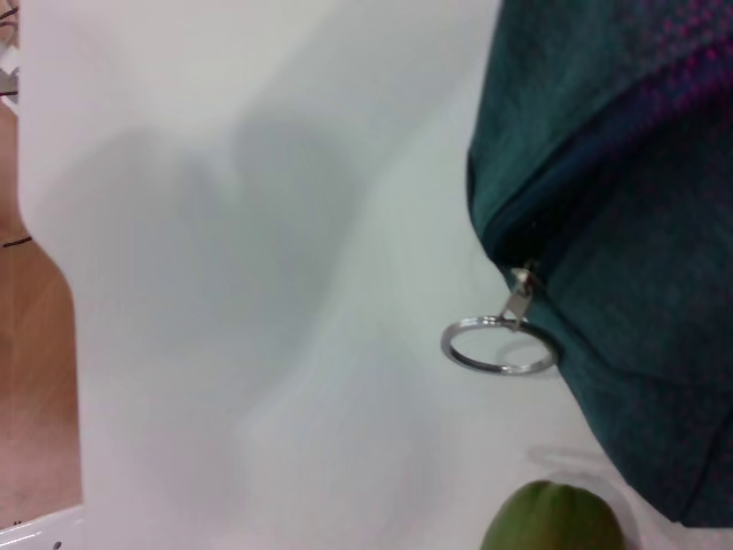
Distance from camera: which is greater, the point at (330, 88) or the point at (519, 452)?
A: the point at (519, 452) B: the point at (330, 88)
B

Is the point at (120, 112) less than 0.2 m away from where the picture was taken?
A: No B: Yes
A

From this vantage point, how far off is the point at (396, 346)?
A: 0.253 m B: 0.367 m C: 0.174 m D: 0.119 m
A

